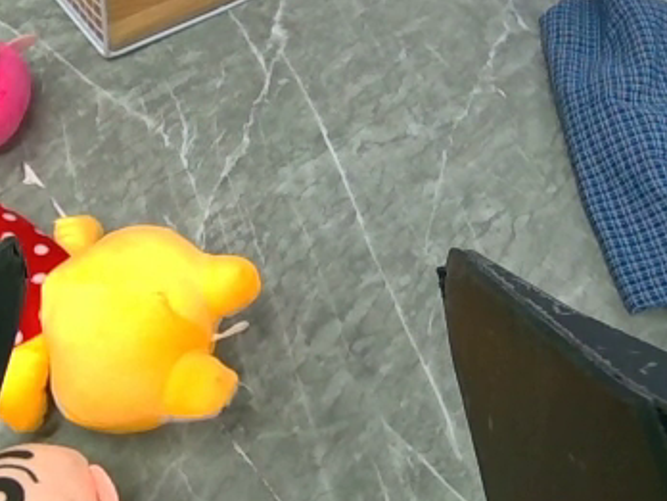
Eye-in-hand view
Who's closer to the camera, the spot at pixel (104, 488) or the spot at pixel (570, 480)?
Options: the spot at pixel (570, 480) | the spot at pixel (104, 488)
the spot at pixel (570, 480)

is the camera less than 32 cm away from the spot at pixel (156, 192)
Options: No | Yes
No

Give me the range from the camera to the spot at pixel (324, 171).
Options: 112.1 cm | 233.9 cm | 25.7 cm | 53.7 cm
53.7 cm

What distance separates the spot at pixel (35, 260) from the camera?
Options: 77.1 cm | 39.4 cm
39.4 cm

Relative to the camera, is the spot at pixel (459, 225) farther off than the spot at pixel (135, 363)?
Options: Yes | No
Yes

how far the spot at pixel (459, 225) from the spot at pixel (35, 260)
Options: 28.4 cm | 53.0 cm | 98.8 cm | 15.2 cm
28.4 cm

